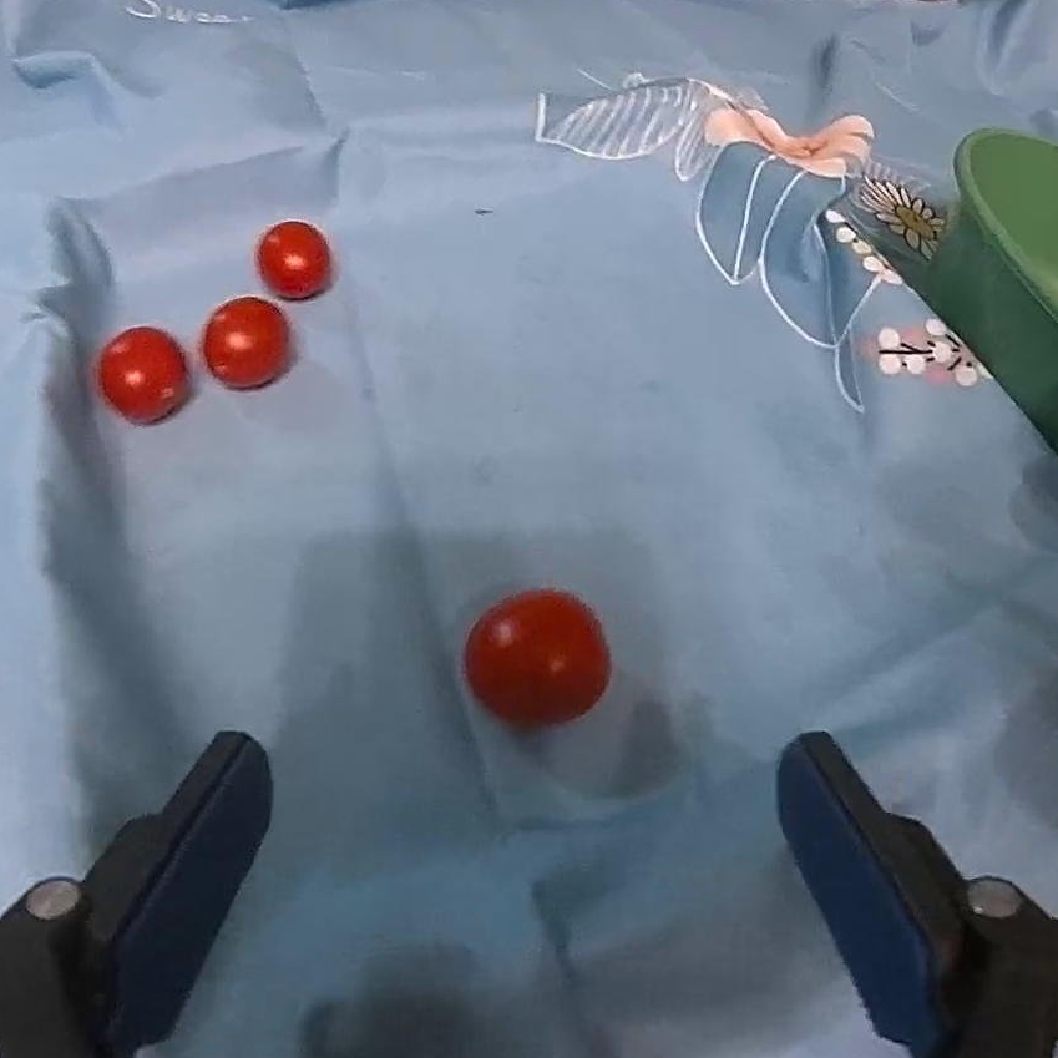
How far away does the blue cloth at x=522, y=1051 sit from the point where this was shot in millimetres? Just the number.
109

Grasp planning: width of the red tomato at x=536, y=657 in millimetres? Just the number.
31

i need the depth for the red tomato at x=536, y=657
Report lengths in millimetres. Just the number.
159

